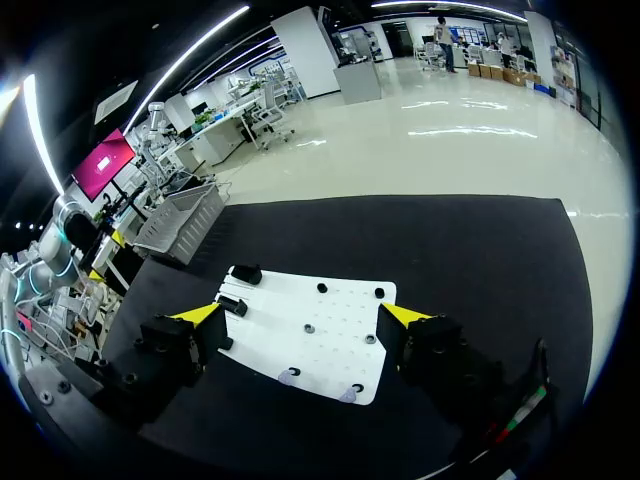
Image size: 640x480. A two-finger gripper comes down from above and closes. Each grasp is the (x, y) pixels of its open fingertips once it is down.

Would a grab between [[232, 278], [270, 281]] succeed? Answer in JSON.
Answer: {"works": true}

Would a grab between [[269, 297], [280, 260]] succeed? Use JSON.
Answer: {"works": false, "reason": "misses"}

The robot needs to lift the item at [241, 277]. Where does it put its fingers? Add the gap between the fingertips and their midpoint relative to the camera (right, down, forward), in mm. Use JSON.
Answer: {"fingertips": [[245, 295], [256, 262]], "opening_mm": 68, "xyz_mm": [-98, 77, 349]}

